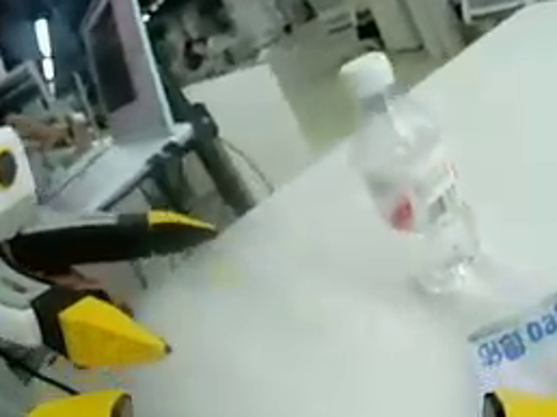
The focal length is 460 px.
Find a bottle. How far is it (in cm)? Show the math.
Position in the image: (398, 152)
Edges: (370, 191), (445, 152)
Span in the image = √((445 − 370)² + (191 − 152)²) = 85 px
True span ≈ 5.4 cm
Distance from the camera = focal length × true span ÷ span in the image = 460 × 5.4 ÷ 85 = 29.2 cm
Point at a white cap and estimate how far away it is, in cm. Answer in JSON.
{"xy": [370, 76], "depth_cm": 26.3}
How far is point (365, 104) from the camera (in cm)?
27.1
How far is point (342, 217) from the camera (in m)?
0.49
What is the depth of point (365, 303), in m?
0.35
